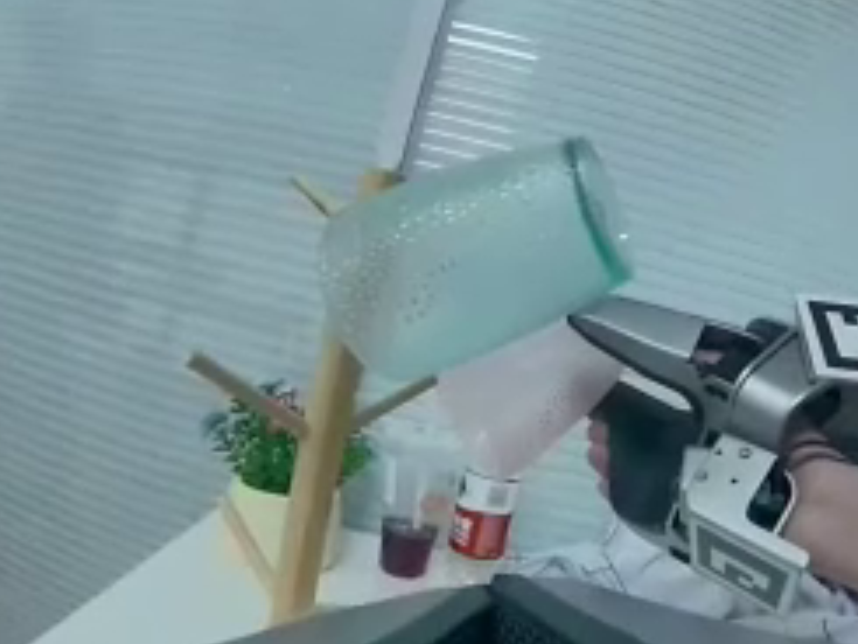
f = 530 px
Please work out how wide the cup at (471, 257) is. Tell me briefly. Answer: Around 2.5 in across.
Which one is closer up, the wooden mug tree at (320, 428) or the cup at (471, 257)? Tell me briefly. Answer: I'd say the cup.
From end to end, how long is the cup at (471, 257)? Tell me briefly. Answer: Estimated 4.2 in.
Kindly provide the distance between the wooden mug tree at (320, 428) and the cup at (471, 257). Tell me briefly. Answer: approx 4.6 in
